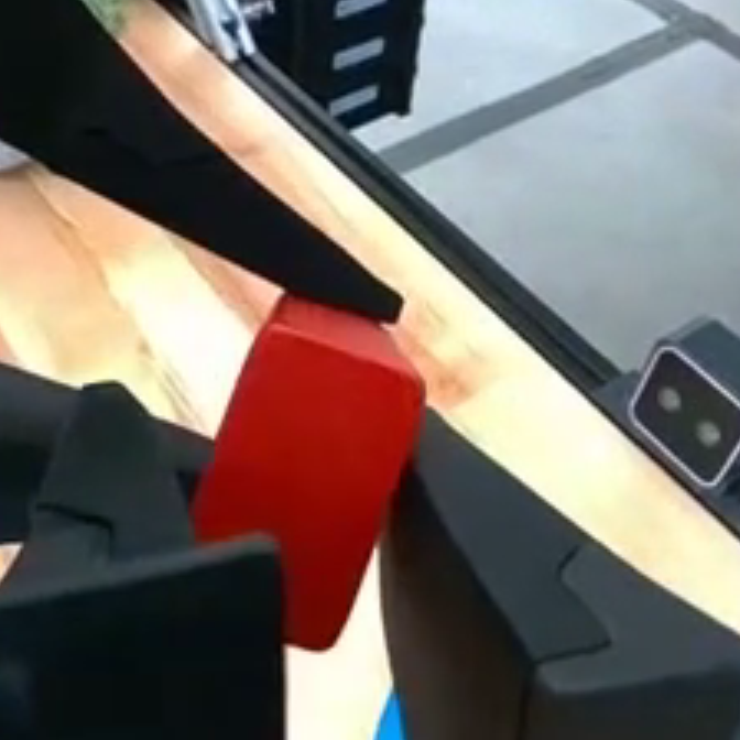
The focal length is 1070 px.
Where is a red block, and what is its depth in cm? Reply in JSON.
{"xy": [322, 424], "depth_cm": 9.7}
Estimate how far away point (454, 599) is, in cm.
8.0
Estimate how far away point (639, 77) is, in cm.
213.3
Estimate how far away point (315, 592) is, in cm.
9.8
